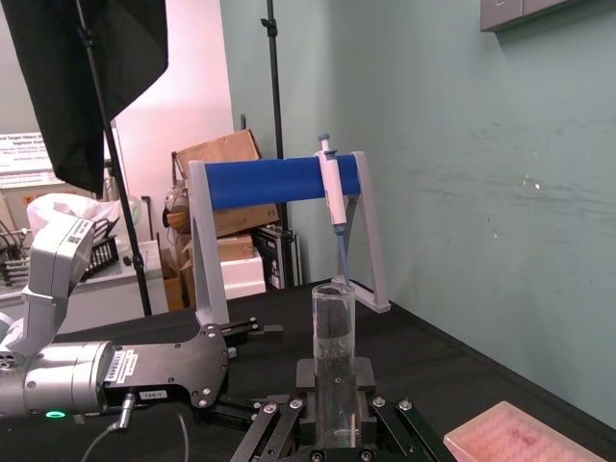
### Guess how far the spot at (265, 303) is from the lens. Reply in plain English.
From the viewpoint of this photo, the spot at (265, 303) is 73.1 cm away.

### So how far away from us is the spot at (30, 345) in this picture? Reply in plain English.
The spot at (30, 345) appears at a camera distance of 27.4 cm.

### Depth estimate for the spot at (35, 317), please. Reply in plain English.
From the viewpoint of this photo, the spot at (35, 317) is 25.5 cm away.

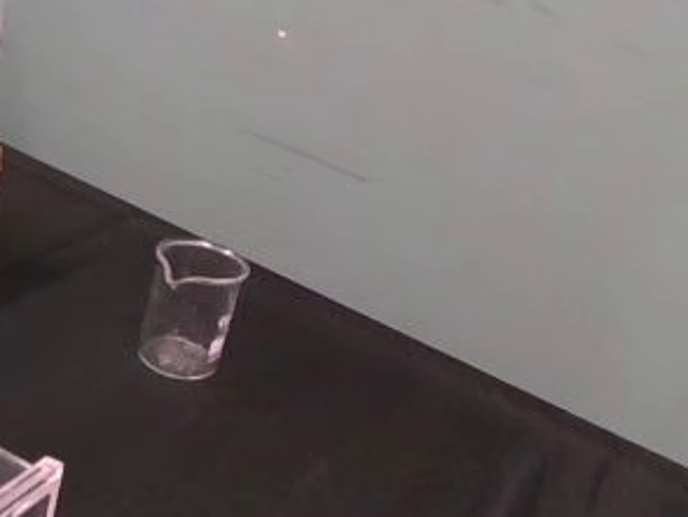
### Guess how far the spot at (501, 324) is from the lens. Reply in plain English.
From the viewpoint of this photo, the spot at (501, 324) is 77.1 cm away.

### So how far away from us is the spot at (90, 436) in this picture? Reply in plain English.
The spot at (90, 436) appears at a camera distance of 34.6 cm.

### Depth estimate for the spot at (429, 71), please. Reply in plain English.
From the viewpoint of this photo, the spot at (429, 71) is 73.3 cm away.

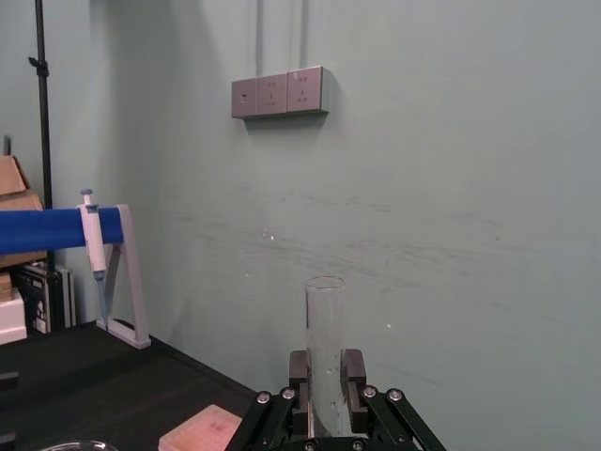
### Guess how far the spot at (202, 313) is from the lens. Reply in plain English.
From the viewpoint of this photo, the spot at (202, 313) is 112.9 cm away.

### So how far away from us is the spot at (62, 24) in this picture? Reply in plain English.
The spot at (62, 24) appears at a camera distance of 150.0 cm.

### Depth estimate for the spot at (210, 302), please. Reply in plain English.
From the viewpoint of this photo, the spot at (210, 302) is 109.8 cm away.

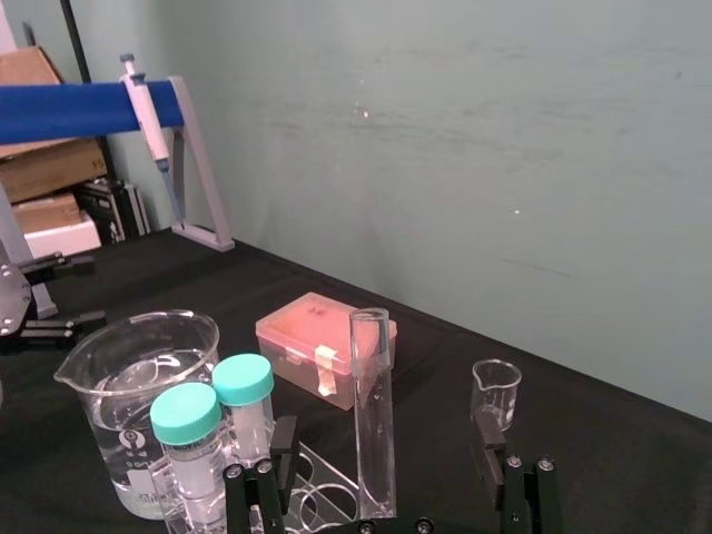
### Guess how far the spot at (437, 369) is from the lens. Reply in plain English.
From the viewpoint of this photo, the spot at (437, 369) is 45.2 cm away.

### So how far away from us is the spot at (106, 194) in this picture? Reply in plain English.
The spot at (106, 194) appears at a camera distance of 159.6 cm.

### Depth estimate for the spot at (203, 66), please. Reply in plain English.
From the viewpoint of this photo, the spot at (203, 66) is 116.0 cm away.

